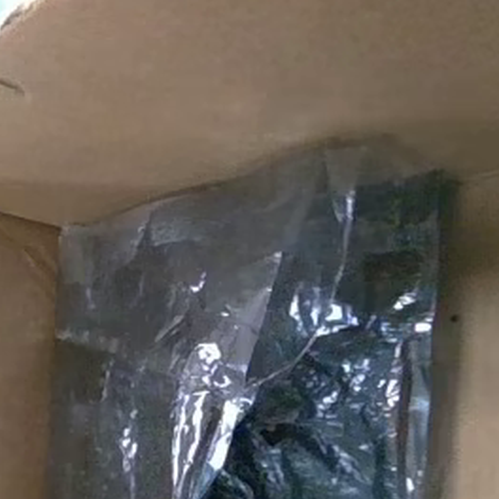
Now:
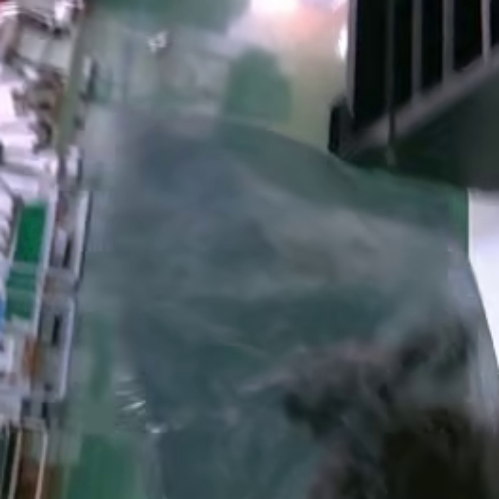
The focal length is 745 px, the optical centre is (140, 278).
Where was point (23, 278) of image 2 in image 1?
out of view
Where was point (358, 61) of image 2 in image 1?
out of view
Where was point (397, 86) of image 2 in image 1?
out of view
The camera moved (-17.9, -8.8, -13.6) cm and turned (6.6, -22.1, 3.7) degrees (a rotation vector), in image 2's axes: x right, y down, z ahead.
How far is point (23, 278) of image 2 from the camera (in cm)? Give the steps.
In image 1: out of view, so can't triangulate
Depth ≈ 676.9 cm
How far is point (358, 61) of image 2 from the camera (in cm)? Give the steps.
In image 1: out of view, so can't triangulate
Depth ≈ 64.2 cm
